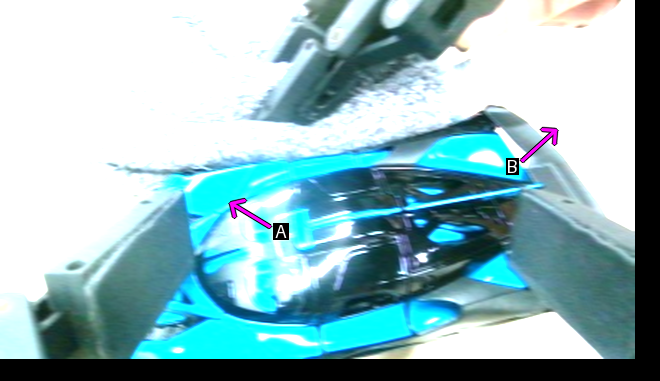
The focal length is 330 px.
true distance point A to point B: 6 in
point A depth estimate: 4 in
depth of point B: 6 in
